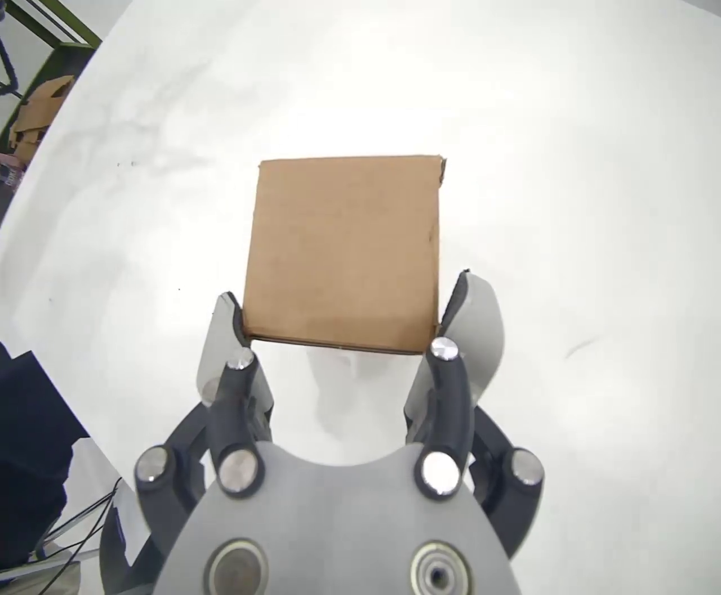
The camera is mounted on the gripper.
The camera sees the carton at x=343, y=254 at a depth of 10.5 centimeters.
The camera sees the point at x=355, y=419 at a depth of 18.6 centimeters.
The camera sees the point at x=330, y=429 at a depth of 18.9 centimeters.
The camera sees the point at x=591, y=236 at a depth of 16.5 centimeters.
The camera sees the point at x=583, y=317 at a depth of 16.0 centimeters.
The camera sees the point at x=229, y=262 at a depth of 23.1 centimeters.
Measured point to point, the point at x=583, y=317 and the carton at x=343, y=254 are 16.2 centimeters apart.
